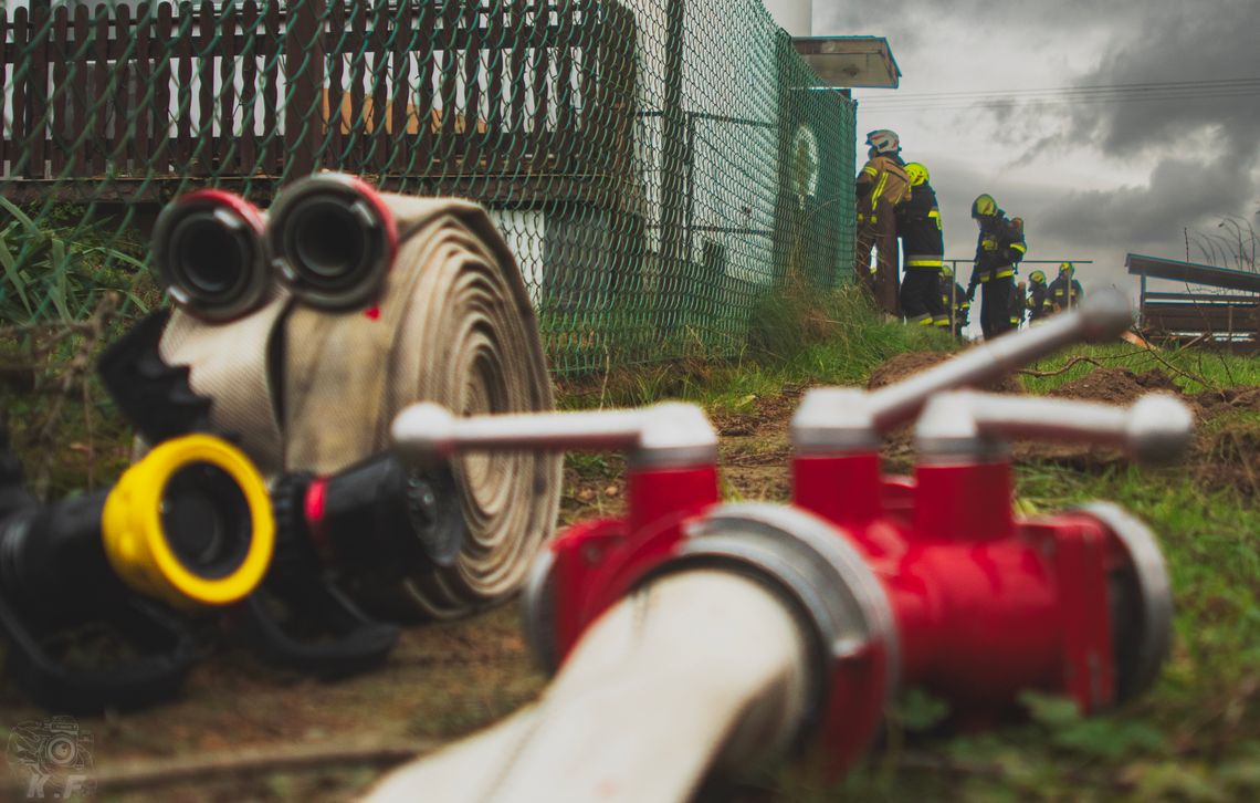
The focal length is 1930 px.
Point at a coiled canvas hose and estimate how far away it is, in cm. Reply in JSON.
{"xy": [392, 368], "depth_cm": 177.1}
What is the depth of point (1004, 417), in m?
1.358
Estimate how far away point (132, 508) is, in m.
1.441
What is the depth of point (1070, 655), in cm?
133.0
